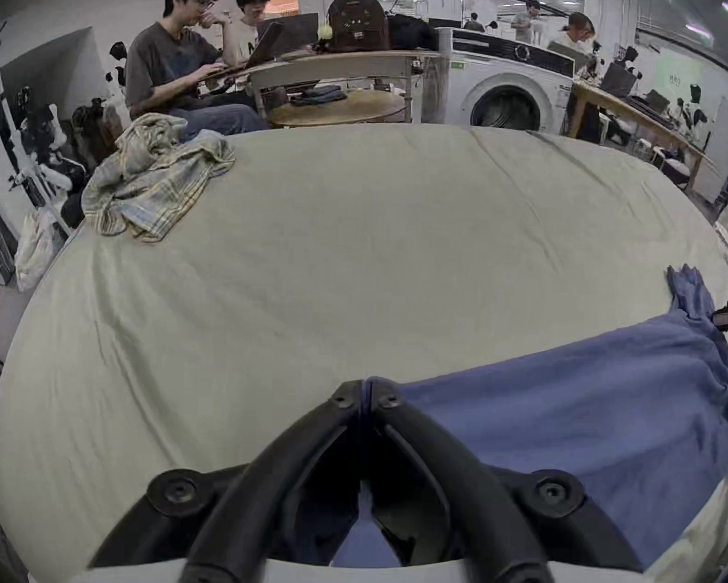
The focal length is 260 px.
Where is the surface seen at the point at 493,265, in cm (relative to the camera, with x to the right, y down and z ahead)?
(14.3, -2.6, 26.7)

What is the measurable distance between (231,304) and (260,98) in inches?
52.36

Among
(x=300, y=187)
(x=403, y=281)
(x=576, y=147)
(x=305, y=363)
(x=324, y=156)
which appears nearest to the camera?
(x=305, y=363)

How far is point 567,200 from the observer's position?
0.345 metres

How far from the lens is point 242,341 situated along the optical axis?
0.223 metres

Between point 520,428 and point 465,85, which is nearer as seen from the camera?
point 520,428

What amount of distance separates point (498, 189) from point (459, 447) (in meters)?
0.402

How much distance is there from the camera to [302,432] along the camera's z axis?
7.8 cm

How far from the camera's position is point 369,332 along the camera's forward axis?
227mm

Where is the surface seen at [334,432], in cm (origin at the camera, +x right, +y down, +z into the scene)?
(-1.0, 4.7, 8.1)

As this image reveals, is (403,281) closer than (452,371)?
No

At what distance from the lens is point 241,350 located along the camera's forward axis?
21.7 cm

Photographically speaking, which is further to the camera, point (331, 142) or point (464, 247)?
point (331, 142)

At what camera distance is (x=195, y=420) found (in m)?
0.176

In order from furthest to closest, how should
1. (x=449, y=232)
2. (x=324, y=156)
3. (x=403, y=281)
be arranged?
(x=324, y=156) → (x=449, y=232) → (x=403, y=281)

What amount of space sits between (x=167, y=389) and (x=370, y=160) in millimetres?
447

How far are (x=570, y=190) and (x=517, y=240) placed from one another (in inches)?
9.29

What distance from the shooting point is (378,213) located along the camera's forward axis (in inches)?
12.91

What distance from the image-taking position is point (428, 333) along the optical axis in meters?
0.224

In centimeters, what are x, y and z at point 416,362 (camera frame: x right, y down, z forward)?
(4.3, 5.8, 20.9)

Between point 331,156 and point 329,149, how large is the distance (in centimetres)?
4.0

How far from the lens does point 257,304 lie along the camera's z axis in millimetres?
248

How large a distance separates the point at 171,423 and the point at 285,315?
14.9cm
